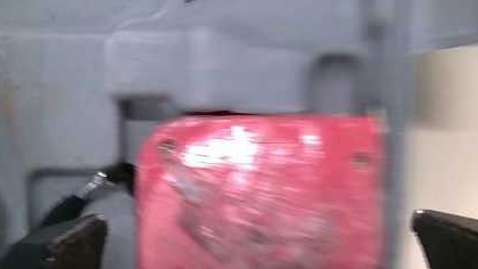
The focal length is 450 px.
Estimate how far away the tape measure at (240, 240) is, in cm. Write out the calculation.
True size: about 5.8 cm
Edges: (137, 240), (382, 240)
Size in the image = 382 - 137 = 245 px
Depth = focal length * true size / size in the image = 450 * 5.8 / 245 = 10.7 cm
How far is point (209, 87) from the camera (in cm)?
10.7
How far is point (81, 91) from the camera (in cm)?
10.8
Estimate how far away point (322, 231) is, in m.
0.103
